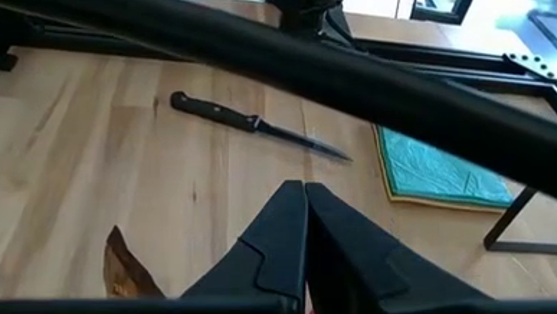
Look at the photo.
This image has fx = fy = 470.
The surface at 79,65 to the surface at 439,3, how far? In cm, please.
247.5 centimetres
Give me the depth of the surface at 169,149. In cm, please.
47.5 centimetres
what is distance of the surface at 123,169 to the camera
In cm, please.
44.6 centimetres
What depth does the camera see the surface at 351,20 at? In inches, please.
28.4 inches
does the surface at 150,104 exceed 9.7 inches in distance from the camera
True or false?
true
